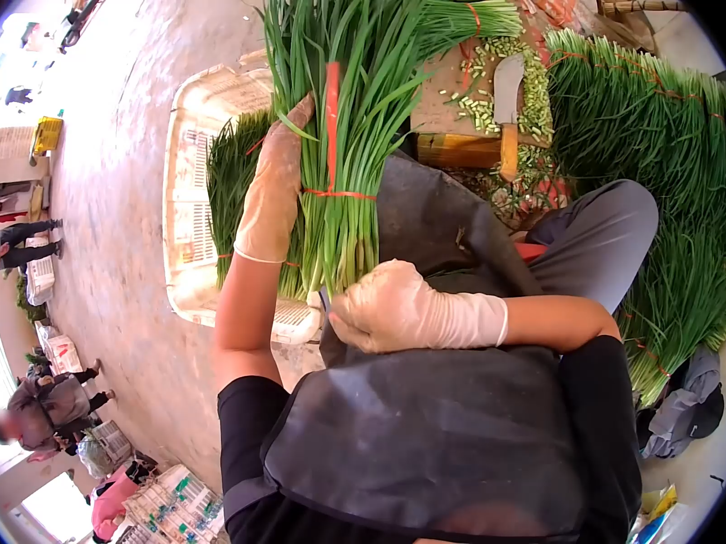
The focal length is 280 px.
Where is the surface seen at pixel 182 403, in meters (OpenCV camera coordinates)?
(-1.139, 0.836, 1.345)

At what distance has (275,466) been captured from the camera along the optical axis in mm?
169

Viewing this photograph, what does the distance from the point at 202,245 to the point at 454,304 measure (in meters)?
0.770

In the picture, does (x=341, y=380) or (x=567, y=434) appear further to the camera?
(x=341, y=380)

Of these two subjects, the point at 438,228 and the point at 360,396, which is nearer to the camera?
the point at 360,396

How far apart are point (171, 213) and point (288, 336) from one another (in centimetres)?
46.1

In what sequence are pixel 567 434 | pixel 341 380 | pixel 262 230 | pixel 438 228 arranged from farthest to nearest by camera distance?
pixel 438 228, pixel 262 230, pixel 341 380, pixel 567 434

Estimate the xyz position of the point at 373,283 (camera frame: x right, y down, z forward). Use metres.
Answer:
(0.010, 0.010, 0.246)

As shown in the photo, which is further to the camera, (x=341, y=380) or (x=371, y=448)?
(x=341, y=380)

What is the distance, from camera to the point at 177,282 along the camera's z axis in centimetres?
64.6

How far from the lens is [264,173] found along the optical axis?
0.262 meters

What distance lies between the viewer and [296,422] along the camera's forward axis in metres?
0.209

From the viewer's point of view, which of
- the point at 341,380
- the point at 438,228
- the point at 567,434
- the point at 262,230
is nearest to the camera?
the point at 567,434

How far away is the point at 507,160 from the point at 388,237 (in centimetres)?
26.9

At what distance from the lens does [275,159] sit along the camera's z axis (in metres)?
0.258

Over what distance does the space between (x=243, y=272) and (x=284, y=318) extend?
0.358m

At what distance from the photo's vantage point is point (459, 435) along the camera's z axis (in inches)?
7.05

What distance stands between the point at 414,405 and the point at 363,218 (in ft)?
0.649

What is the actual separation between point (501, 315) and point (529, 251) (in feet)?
0.990

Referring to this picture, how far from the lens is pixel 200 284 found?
2.381 feet

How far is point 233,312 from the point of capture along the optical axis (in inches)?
12.22

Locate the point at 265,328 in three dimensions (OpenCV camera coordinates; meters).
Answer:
(-0.132, 0.076, 0.355)

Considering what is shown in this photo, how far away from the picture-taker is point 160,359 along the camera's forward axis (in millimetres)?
1277
